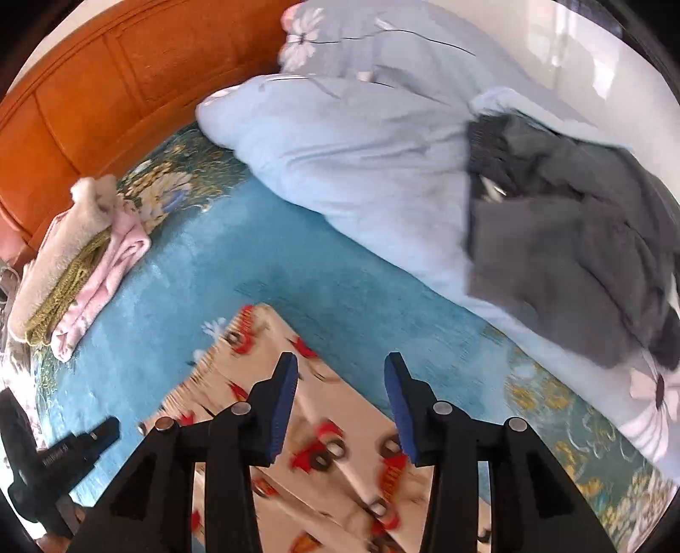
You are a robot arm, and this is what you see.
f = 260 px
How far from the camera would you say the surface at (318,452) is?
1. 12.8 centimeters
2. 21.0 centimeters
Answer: 2. 21.0 centimeters
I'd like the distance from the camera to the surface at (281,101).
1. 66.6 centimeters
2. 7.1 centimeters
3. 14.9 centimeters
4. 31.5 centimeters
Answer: 4. 31.5 centimeters
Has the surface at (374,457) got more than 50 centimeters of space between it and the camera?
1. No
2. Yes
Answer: 1. No
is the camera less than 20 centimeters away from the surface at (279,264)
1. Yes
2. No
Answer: 2. No
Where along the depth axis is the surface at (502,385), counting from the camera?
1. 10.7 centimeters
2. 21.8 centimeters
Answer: 2. 21.8 centimeters
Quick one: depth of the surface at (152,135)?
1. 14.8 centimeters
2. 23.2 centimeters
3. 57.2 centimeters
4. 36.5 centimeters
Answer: 3. 57.2 centimeters
